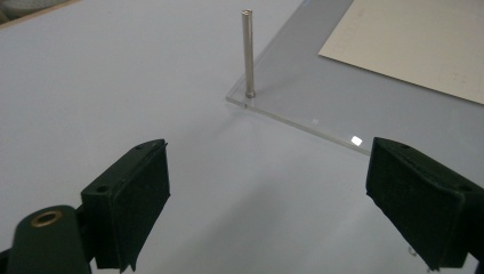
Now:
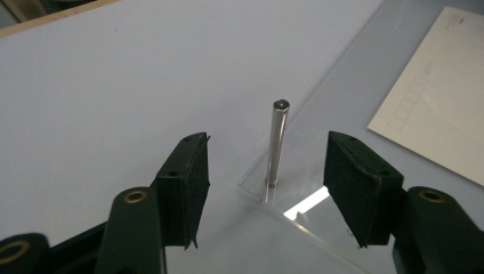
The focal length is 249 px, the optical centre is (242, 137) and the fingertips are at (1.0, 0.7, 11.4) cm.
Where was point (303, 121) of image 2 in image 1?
[270, 55]
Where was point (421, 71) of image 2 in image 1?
[356, 15]
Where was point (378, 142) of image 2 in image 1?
[327, 62]
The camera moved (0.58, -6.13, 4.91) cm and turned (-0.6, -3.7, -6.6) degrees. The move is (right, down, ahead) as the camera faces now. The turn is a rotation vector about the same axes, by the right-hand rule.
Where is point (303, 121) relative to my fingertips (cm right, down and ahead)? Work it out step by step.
Match in image 1: (270, 55)
Lens distortion: small
Without the rotation = (270, 55) rotated by (0.6, 3.7, 6.6) degrees = (296, 56)
Shift in y = 56 - 121 = -65 px
Pixels from centre = 56 - 137 = -81 px
Depth = (focal length × move down - pixels from centre × move ahead) / shift = (249 × (-6.13) - (-81) × 4.91) / (-65) = (-1526.37 - (-397.71)) / (-65) = -1128.66 / (-65) = 17.4 cm
Right of the camera = (x - centre x) × depth / focal length = (303 - 242) × 17.4 / 249 = 4.3 cm
Down from the camera = (y - centre y) × depth / focal length = (121 - 137) × 17.4 / 249 = -1.1 cm
From the fingertips = (right, down, depth) - fingertips = (4.3, -1.1, 17.4) - (1.0, 0.7, 11.4) = (3.3, -1.8, 6.0) cm
Is that point where the fingertips would close? no
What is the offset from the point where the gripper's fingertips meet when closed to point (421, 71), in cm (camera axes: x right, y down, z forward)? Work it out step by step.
Match in image 1: (356, 15)
Lens distortion: small
Without the rotation = (356, 15) rotated by (0.6, 3.7, 6.6) degrees = (391, 23)
Shift in y = 23 - 71 = -48 px
Pixels from centre = 23 - 137 = -114 px
Depth = (focal length × move down - pixels from centre × move ahead) / shift = (249 × (-6.13) - (-114) × 4.91) / (-48) = (-1526.37 - (-559.74)) / (-48) = -966.63 / (-48) = 20.1 cm
Right of the camera ≈ 14.7 cm
Down from the camera ≈ -5.4 cm
From the fingertips = (right, down, depth) - fingertips = (14.7, -5.4, 20.1) - (1.0, 0.7, 11.4) = (13.7, -6.1, 8.7) cm
Is that point where the fingertips would close? no
